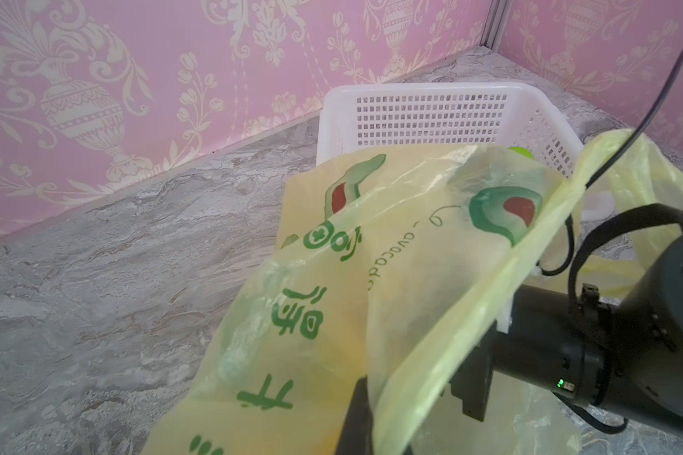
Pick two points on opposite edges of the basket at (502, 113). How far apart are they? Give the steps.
True span ≈ 35.2 cm
Opposite edges: (320, 117), (573, 131)
Span in the image = √((573 − 320)² + (131 − 117)²) = 253 px
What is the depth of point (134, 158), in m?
0.49
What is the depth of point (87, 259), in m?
0.41
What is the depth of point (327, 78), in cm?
61.6
